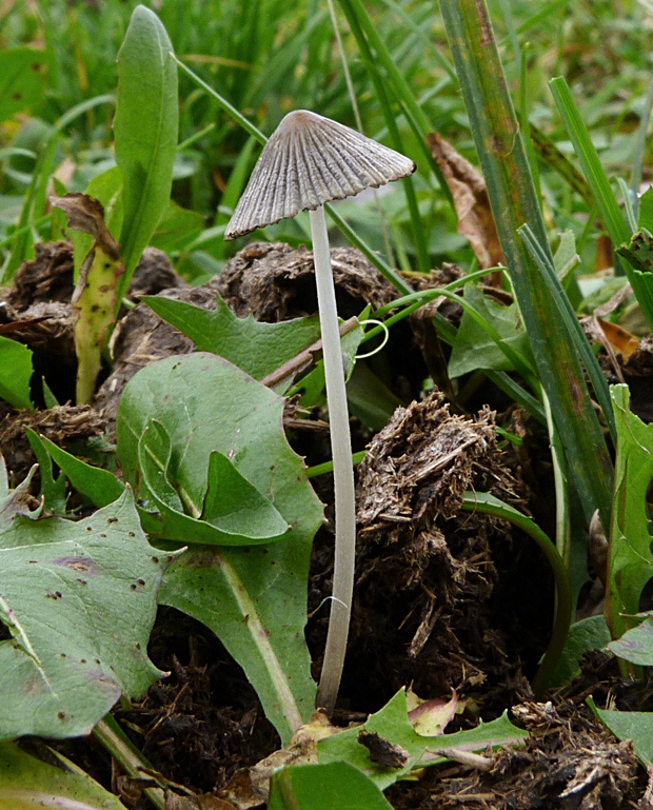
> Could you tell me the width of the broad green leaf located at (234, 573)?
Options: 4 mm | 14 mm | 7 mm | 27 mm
27 mm
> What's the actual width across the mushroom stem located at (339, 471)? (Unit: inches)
0.1 in
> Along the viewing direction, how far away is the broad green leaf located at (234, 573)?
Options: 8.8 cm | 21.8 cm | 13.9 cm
21.8 cm
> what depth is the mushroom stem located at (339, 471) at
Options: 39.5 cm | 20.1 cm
20.1 cm
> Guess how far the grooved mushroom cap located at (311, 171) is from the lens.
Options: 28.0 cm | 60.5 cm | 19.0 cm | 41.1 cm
19.0 cm
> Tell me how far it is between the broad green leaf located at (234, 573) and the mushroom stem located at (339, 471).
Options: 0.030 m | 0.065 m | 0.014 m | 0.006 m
0.030 m
